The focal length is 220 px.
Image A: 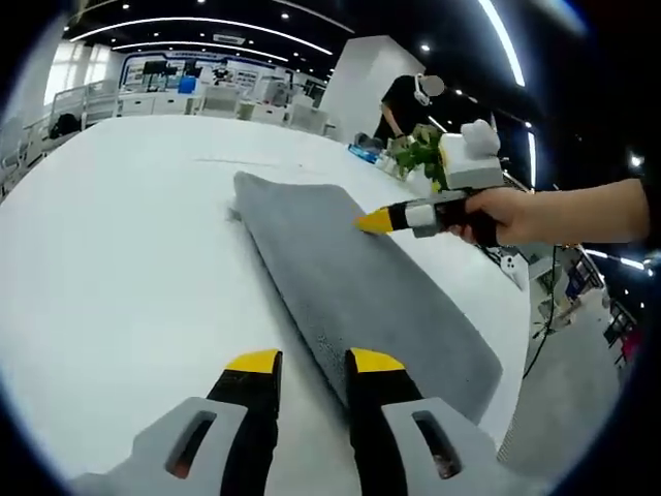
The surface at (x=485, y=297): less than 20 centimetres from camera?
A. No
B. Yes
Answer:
A.
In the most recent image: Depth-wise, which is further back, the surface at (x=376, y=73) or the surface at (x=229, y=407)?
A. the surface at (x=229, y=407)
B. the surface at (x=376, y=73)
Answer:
B.
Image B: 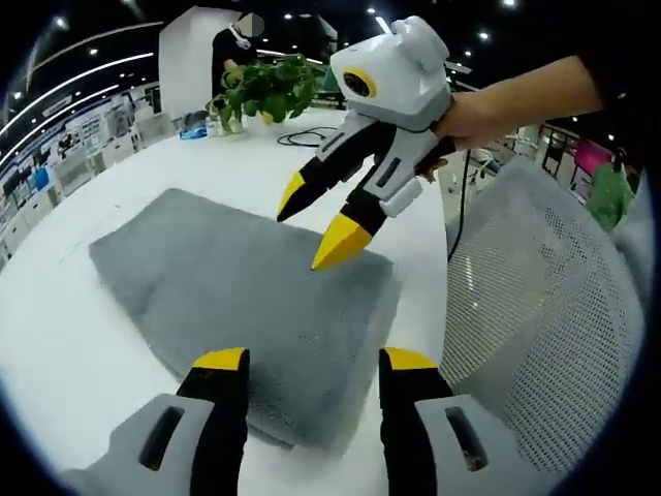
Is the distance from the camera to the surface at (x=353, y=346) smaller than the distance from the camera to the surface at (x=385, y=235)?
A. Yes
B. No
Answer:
A.
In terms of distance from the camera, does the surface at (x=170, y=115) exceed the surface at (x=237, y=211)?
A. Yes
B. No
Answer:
A.
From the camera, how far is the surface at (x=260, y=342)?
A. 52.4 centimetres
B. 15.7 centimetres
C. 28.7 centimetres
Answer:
B.
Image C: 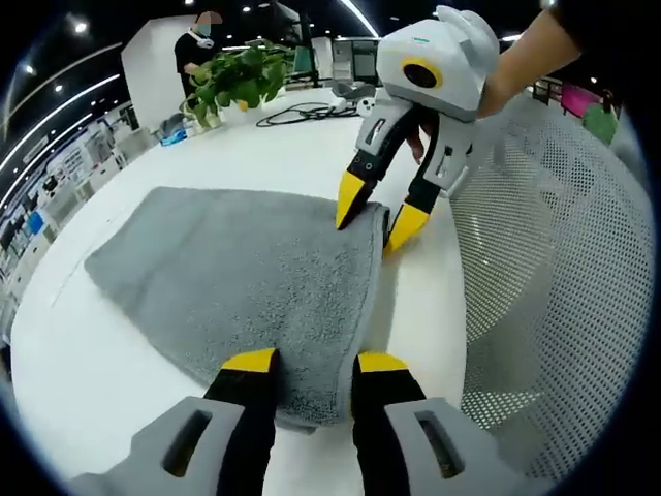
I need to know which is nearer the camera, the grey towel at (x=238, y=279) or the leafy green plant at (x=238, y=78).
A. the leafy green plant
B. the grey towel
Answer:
B.
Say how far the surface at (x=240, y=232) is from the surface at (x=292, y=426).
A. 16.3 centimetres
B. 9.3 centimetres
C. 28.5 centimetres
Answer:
A.
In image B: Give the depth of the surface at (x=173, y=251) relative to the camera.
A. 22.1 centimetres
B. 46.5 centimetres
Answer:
A.
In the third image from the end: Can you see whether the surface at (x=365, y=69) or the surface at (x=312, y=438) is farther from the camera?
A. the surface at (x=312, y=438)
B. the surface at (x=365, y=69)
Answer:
B.
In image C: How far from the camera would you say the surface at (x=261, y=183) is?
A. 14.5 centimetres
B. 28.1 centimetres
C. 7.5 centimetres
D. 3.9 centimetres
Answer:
B.
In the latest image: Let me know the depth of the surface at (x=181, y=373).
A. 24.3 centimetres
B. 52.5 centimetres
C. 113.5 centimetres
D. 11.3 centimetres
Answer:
D.
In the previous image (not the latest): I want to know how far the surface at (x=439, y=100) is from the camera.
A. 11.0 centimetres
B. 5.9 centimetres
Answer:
A.
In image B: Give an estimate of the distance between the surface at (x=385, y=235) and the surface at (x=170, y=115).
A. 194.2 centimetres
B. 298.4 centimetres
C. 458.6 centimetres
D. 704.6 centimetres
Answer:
B.
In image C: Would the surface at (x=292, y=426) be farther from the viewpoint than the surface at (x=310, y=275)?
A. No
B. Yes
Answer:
A.
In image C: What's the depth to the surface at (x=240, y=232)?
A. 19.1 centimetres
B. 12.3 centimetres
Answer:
A.
